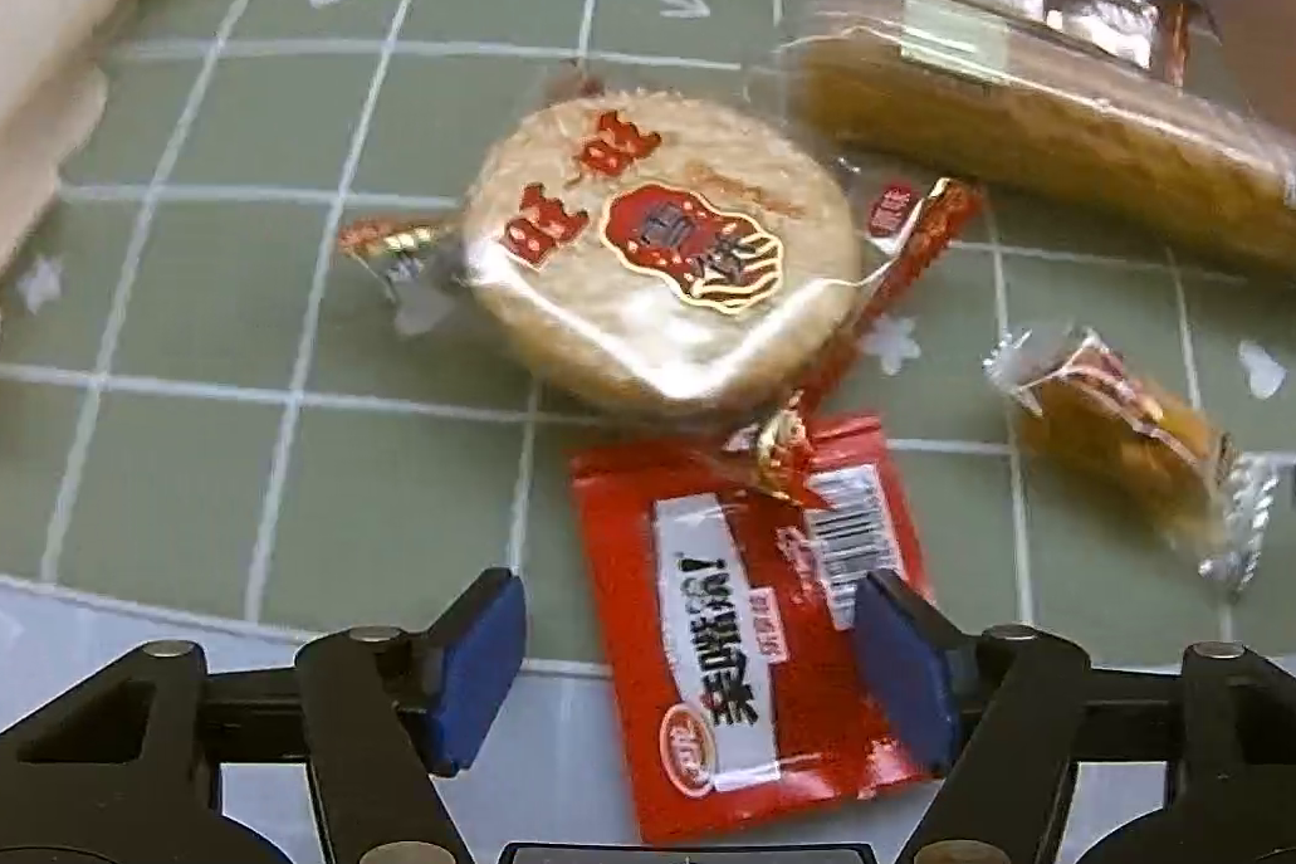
Looking at the picture, what's the actual width of the round rice cracker (mm)? 78
How far away from the viewer does the red packet sit (mm)? 167
